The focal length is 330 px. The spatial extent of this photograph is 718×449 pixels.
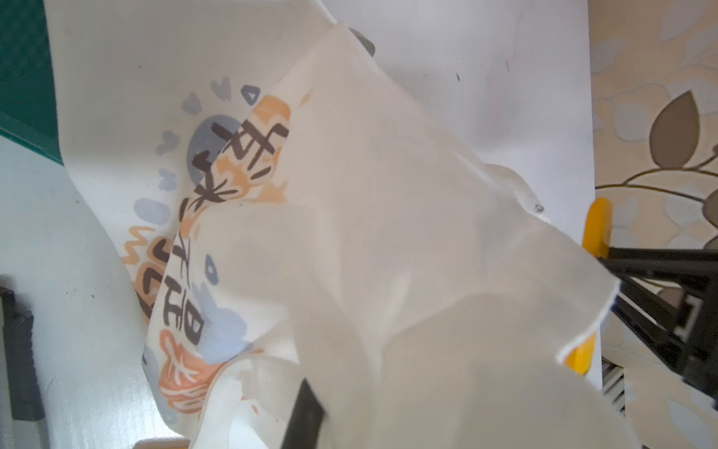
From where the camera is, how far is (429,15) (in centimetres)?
35.1

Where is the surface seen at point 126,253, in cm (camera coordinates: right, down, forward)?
(-13.7, 1.6, 18.3)

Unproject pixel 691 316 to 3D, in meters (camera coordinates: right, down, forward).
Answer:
(0.231, 0.060, 0.256)

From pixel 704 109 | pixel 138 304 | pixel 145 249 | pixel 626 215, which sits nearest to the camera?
pixel 145 249

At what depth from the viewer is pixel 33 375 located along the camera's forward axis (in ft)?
0.586

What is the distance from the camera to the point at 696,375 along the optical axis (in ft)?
0.788

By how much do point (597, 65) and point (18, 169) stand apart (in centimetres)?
80.2

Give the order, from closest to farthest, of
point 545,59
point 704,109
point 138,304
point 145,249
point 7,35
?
point 7,35, point 145,249, point 138,304, point 545,59, point 704,109

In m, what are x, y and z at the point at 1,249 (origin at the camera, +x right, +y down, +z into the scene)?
(-0.207, 0.014, 0.172)

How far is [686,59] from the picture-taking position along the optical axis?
0.534 m

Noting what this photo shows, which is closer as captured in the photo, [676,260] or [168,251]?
[168,251]

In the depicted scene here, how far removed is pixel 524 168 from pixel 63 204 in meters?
0.492

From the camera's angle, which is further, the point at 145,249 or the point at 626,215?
the point at 626,215

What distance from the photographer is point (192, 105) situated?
17.6 centimetres

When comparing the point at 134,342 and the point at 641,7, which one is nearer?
the point at 134,342

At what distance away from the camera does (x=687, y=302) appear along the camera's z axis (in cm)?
26.2

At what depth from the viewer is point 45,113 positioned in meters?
0.143

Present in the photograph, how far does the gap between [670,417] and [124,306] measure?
2.797 ft

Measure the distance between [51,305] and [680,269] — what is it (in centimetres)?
42.1

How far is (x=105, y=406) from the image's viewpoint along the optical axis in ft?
0.678

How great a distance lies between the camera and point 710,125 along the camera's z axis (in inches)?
20.81

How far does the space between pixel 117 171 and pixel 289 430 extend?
16.5 centimetres

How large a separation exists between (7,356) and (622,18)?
0.853 meters
